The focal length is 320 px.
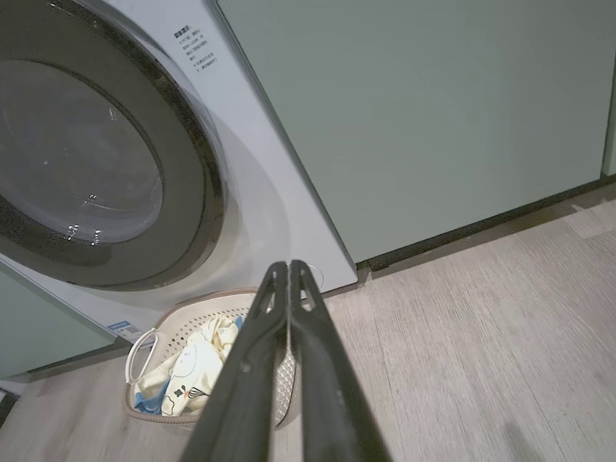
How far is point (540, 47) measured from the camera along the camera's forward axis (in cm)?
38.1

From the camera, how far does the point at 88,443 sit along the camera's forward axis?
0.69 metres

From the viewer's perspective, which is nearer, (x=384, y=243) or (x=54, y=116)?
(x=54, y=116)

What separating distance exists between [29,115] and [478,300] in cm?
74.8

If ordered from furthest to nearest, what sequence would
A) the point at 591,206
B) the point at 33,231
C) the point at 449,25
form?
the point at 591,206
the point at 33,231
the point at 449,25

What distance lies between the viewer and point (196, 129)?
0.37 metres

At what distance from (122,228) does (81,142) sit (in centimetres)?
16.4

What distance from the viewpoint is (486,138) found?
1.490 ft

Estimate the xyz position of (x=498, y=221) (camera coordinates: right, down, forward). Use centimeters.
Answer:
(34.9, -1.7, 59.2)

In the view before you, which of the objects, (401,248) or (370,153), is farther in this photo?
(401,248)

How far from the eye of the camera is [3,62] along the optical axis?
0.35 metres

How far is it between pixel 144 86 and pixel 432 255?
1.882 feet

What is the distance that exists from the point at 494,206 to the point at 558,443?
0.34 meters

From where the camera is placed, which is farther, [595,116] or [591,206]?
[591,206]

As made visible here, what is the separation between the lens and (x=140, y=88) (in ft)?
1.12

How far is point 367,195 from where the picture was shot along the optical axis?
0.50 meters

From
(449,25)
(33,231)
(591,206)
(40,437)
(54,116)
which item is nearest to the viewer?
(449,25)

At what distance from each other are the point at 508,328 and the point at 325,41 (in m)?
0.49

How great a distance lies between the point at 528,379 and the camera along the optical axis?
43.4 cm

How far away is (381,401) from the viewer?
1.598 ft

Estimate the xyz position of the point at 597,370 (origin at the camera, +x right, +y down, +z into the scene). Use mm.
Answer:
(374, 181, 411)

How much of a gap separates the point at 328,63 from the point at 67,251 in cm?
52.4

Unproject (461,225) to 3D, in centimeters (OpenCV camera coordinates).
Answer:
(26.3, -0.9, 55.6)
